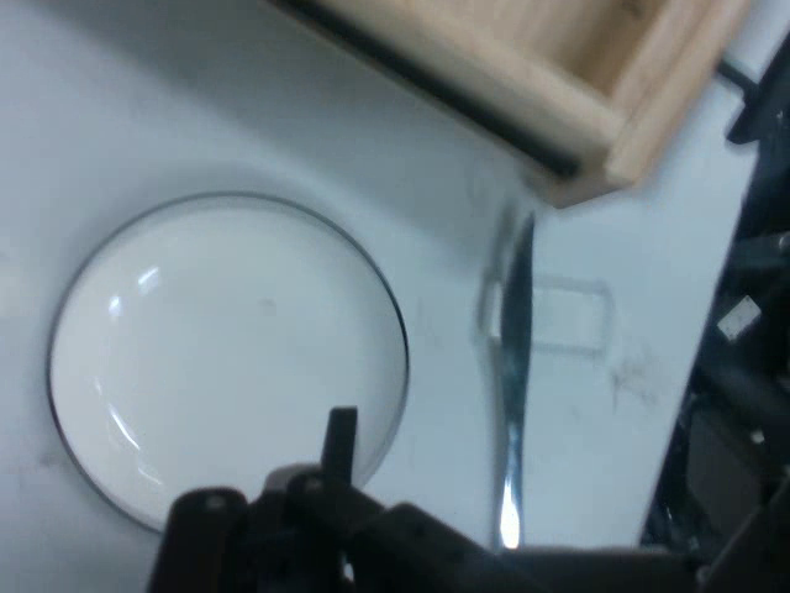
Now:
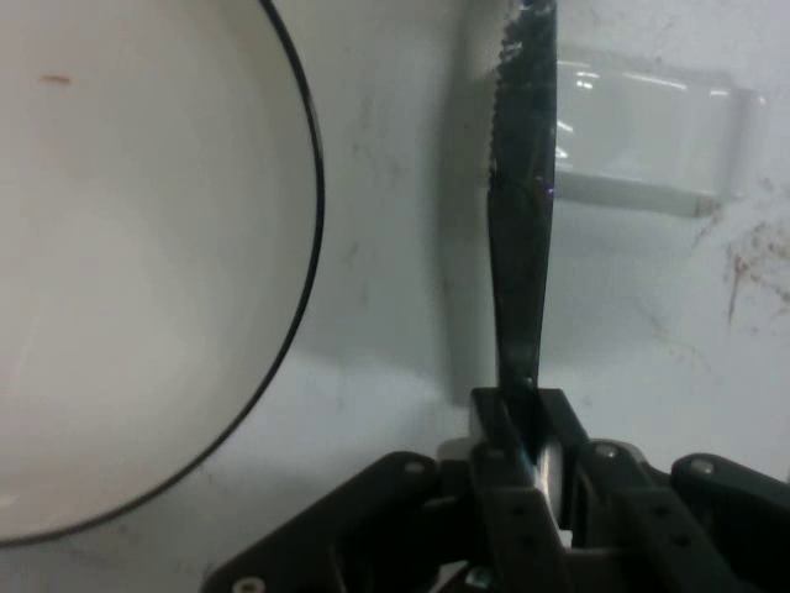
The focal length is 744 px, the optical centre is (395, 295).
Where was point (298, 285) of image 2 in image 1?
[392, 404]
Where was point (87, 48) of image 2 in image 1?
[281, 288]
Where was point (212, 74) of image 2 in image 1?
[344, 297]
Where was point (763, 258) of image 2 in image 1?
[630, 377]
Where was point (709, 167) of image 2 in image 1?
[596, 334]
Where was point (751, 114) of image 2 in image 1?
[615, 307]
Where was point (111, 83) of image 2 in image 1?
[293, 304]
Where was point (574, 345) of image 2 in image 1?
[535, 426]
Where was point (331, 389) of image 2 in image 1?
[408, 456]
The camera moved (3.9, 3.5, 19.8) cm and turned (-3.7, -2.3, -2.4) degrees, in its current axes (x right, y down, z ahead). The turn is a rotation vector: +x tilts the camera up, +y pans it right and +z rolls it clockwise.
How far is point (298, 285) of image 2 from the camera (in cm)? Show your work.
Match in image 1: (392, 404)
Lens distortion: small
Corrected for the turn = (392, 404) rotated by (3.7, 2.3, 2.4) degrees = (418, 356)
Shift in x = 418 − 298 = 120 px
Pixels from centre = 418 − 395 = 23 px
Depth = (focal length × move right − pixels from centre × move ahead) ÷ shift = (744 × 3.9 − 23 × 19.8) ÷ 120 = (2901.6 − 455.4) ÷ 120 = 2446.2 ÷ 120 = 20.4 cm
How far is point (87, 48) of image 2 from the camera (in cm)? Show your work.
Match in image 1: (281, 288)
Lens distortion: small
Corrected for the turn = (281, 288) rotated by (3.7, 2.3, 2.4) degrees = (313, 236)
Shift in x = 313 − 87 = 226 px
Pixels from centre = 313 − 395 = -82 px
Depth = (focal length × move right − pixels from centre × move ahead) ÷ shift = (744 × 3.9 − (-82) × 19.8) ÷ 226 = (2901.6 − (-1623.6)) ÷ 226 = 4525.2 ÷ 226 = 20.0 cm
